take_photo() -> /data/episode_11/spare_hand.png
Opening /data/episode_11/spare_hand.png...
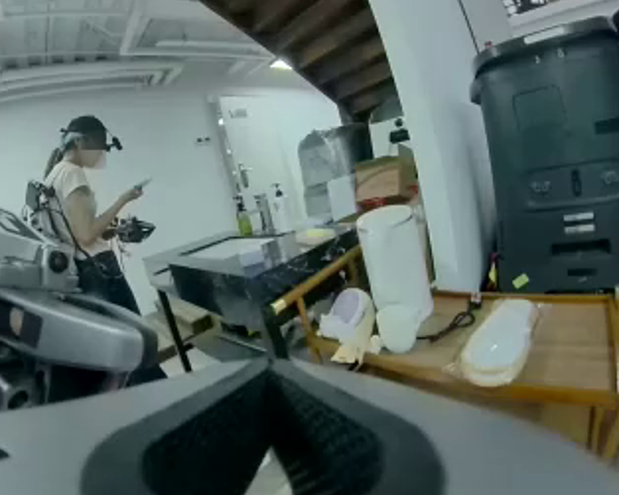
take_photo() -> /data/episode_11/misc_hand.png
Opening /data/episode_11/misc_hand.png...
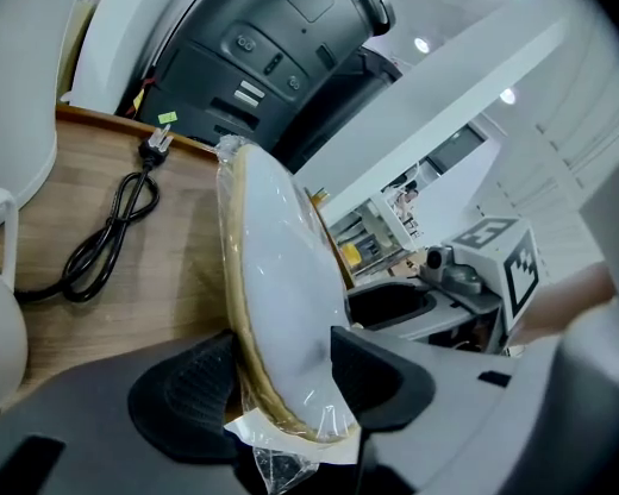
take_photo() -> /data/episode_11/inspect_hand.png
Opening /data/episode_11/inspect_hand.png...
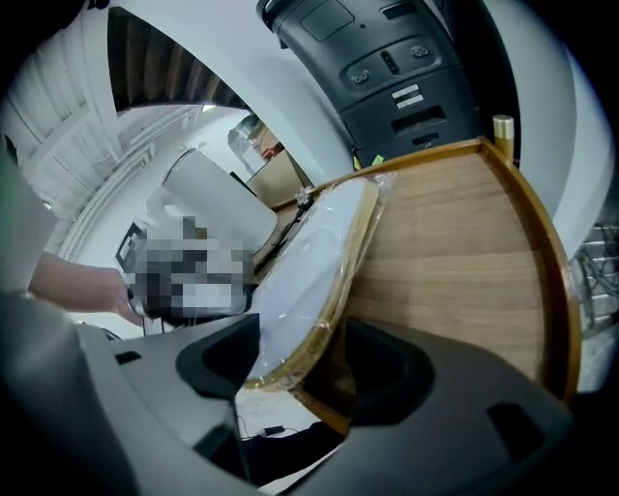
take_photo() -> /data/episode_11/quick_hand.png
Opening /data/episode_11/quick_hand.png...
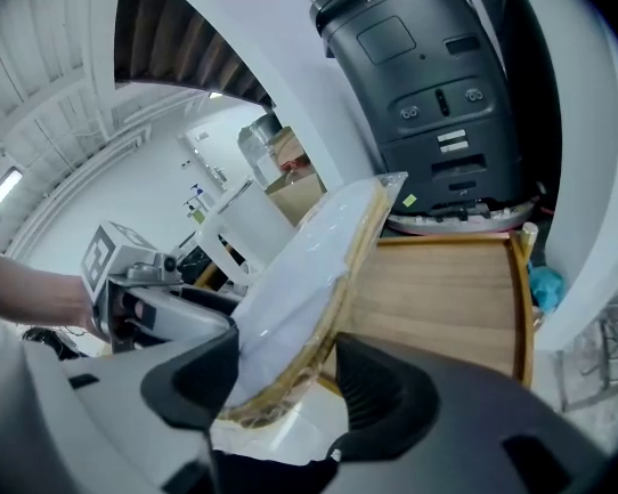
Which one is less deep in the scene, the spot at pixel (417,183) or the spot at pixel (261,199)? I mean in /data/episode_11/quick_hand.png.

the spot at pixel (261,199)

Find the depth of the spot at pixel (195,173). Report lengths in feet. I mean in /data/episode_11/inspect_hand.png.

about 0.8 ft

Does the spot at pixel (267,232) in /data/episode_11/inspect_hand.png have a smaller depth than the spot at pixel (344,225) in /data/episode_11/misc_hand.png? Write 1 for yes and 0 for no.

1

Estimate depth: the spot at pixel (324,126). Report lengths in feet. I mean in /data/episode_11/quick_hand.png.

about 2.0 ft

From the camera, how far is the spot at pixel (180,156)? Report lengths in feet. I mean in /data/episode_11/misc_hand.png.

about 0.6 ft

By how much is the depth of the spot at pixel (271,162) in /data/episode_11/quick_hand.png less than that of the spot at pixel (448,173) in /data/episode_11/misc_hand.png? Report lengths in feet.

9.9 ft

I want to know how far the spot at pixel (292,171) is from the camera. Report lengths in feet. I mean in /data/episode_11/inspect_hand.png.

about 2.1 ft

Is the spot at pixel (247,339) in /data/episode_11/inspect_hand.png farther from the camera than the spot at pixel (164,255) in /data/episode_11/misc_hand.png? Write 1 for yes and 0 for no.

0

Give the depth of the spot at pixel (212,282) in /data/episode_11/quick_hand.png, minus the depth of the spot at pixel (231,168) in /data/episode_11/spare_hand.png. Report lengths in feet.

-9.8 ft

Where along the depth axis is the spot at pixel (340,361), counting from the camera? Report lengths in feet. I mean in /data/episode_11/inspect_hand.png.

about 0.3 ft

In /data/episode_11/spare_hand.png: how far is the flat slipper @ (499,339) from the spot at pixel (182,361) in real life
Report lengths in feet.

about 4.7 ft

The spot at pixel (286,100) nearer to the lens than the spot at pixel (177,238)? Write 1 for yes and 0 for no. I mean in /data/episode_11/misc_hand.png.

0

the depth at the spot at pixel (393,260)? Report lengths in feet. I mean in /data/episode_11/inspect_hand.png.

about 0.4 ft

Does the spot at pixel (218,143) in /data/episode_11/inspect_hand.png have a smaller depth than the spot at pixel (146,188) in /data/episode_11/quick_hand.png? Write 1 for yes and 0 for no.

0

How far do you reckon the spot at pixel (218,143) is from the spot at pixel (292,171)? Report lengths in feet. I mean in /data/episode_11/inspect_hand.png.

about 10.7 ft

